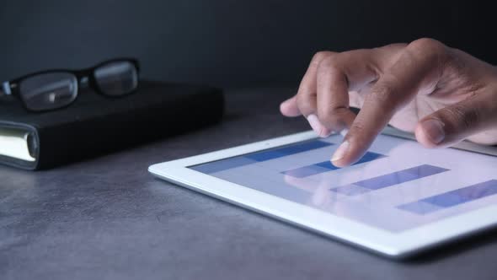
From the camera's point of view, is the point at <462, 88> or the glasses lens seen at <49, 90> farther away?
the glasses lens seen at <49, 90>
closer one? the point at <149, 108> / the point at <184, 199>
the point at <184, 199>
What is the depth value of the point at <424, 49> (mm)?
around 602 millimeters
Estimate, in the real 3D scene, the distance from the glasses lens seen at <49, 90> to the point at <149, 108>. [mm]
around 89 millimeters
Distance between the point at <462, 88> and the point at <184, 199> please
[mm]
around 208 millimeters
